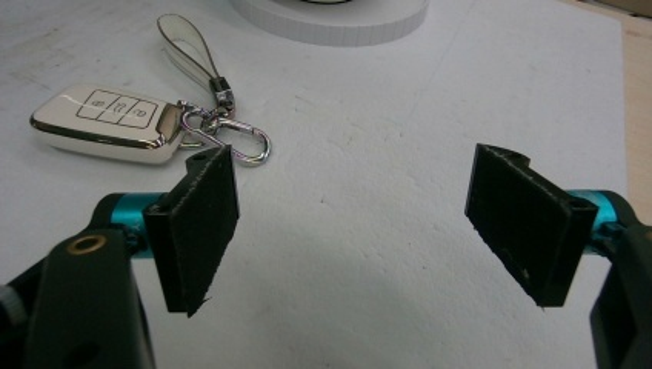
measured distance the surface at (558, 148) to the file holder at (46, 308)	not visible
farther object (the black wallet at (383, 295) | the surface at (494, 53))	black wallet not visible
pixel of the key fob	(103, 122)
